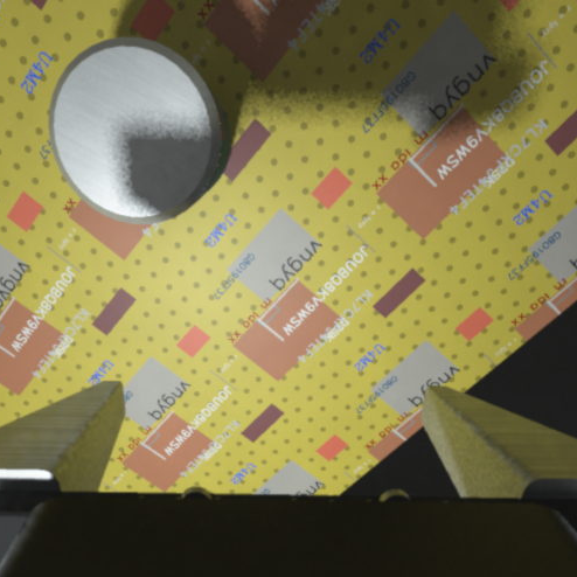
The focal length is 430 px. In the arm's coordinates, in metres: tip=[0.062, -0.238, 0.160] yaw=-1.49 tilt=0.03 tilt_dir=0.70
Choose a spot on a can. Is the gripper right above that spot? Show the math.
Can: pixel (137, 131)
Spot straight below the gripper: (259, 250)
Error right in the picture ≈ -0.055 m
Error up in the picture ≈ 0.074 m
Picture right, in the arm's axes = (cos(yaw), sin(yaw)) = (cos(-1.49), sin(-1.49)) = (0.081, -0.997)
Picture up, in the arm's axes = (-sin(yaw), cos(yaw)) = (0.997, 0.081)
Move = error right × picture right + error up × picture up = -0.055 × (0.081, -0.997) + 0.074 × (0.997, 0.081) = (0.069, 0.061) m
New position = tip + move = (0.062, -0.238) + (0.069, 0.061) = (0.131, -0.177) m
Distance to move = √(0.069² + 0.061²) = 0.092 m
Lined up (within 0.02 m)? 0.092 ≥ 0.02, so no
